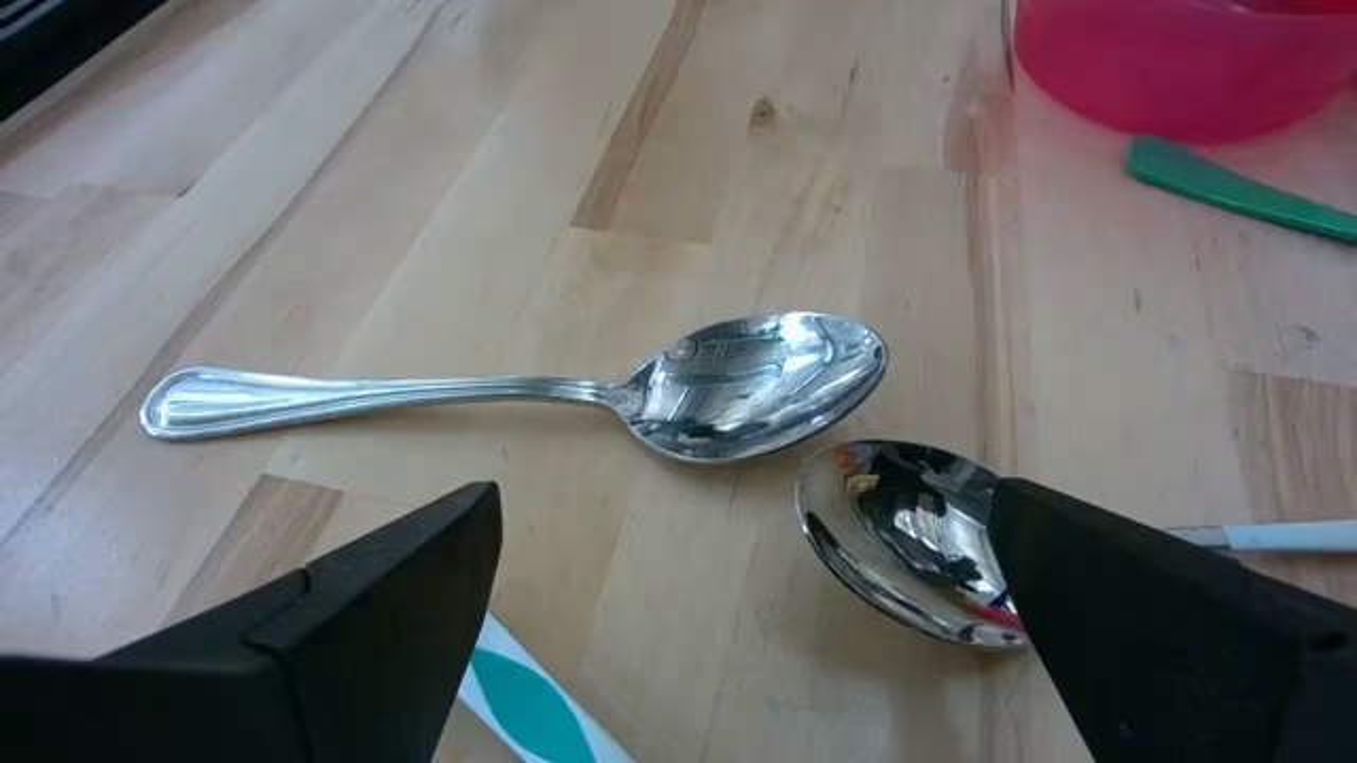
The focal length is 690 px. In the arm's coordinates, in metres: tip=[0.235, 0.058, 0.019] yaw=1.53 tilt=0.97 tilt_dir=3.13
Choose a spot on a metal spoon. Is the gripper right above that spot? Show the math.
Metal spoon: at (760, 378)
Where the gripper would land: (742, 589)
Error right in the image ≈ 0.005 m
Error up in the image ≈ 0.042 m
Image right, in the arm's axes = (cos(yaw), sin(yaw)) = (cos(1.53), sin(1.53)) = (0.041, 0.999)
Image up, in the arm's axes = (-sin(yaw), cos(yaw)) = (-0.999, 0.041)
Move = error right × image right + error up × image up = 0.005 × (0.041, 0.999) + 0.042 × (-0.999, 0.041) = (-0.042, 0.007) m
New position = tip + move = (0.235, 0.058) + (-0.042, 0.007) = (0.193, 0.065) m
Length of the move = √((-0.042)² + 0.007²) = 0.043 m
Lined up (within 0.02 m)? 0.043 ≥ 0.02, so no
